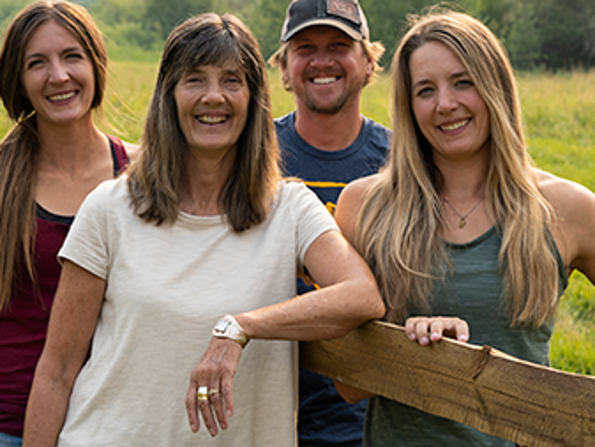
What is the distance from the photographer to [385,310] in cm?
236

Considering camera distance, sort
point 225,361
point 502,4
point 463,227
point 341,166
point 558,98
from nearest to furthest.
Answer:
point 225,361 < point 463,227 < point 341,166 < point 558,98 < point 502,4

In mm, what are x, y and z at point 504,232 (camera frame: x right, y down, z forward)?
(534, 24, 2432)

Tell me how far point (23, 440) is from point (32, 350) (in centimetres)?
33

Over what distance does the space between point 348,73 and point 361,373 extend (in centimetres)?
157

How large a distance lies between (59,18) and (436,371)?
1.57 meters

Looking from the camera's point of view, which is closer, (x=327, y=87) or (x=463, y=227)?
(x=463, y=227)

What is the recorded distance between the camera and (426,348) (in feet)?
6.91

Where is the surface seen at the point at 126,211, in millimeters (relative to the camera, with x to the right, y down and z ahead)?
(-445, -33, 2339)

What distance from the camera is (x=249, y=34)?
242 cm

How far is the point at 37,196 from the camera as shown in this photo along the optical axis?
2.67 metres

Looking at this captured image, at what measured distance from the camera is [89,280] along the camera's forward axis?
2310mm

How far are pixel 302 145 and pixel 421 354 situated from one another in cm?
144

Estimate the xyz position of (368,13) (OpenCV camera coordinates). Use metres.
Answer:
(3.71, -11.18, 49.45)

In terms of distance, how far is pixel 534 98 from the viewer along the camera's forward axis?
19.2 metres

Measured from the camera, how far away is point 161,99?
2441 millimetres

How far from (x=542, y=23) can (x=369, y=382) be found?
1682 inches

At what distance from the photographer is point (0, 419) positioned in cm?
259

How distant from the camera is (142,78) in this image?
23553 mm

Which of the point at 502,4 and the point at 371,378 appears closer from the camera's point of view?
the point at 371,378

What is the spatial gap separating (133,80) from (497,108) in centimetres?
2068

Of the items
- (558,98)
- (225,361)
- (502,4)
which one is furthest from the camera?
(502,4)

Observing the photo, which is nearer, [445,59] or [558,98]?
[445,59]
